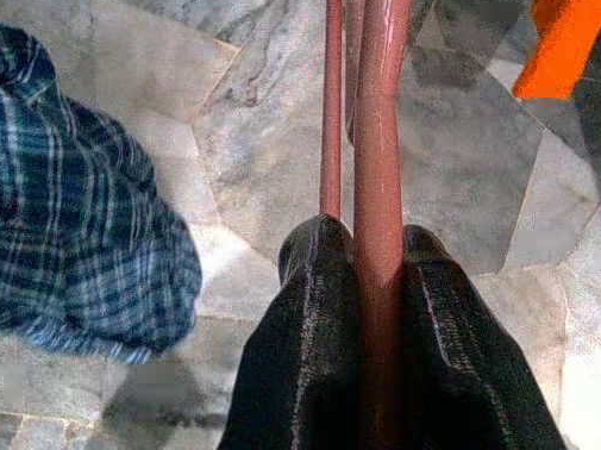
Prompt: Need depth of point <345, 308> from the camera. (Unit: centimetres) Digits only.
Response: 6.7

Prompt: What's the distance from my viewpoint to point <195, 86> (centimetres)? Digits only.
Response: 92.0

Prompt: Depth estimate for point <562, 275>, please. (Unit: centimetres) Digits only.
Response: 80.8

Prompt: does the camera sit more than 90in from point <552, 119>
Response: no

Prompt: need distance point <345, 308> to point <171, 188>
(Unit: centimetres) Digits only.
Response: 80.3

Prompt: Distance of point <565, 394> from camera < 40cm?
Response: no

